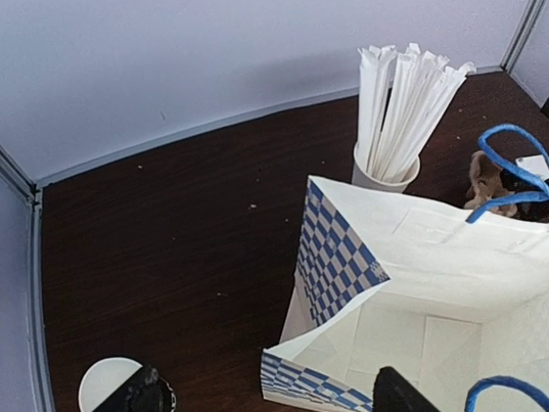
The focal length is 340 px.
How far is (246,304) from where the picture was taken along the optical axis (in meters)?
0.436

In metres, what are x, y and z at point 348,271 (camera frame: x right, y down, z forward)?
(0.046, 0.041, 0.209)

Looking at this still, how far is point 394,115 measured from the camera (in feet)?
1.272

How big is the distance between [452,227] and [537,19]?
0.822 m

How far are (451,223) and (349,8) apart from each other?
46.3cm

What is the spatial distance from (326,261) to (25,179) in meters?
0.607

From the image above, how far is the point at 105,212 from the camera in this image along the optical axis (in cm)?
51.2

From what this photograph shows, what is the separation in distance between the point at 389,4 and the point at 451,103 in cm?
24.8

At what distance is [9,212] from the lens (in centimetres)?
48.6

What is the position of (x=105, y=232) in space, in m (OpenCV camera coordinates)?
(-0.264, 0.041, 0.493)

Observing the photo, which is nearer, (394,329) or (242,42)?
(394,329)

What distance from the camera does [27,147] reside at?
49.9 centimetres

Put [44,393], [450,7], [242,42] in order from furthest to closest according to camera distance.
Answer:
[450,7] → [242,42] → [44,393]

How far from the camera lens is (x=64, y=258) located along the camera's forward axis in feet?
1.537

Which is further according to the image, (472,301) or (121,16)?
(121,16)

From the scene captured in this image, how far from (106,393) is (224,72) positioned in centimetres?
49.6

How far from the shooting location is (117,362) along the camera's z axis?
29.3 centimetres

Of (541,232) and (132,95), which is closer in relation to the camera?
(541,232)

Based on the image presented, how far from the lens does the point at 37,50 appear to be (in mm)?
376

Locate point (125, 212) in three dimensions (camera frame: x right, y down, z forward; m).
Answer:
(-0.237, 0.010, 0.512)

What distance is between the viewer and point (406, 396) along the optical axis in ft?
0.238

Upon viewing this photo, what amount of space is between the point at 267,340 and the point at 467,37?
75.3cm

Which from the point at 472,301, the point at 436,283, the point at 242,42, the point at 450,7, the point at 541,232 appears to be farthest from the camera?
the point at 450,7
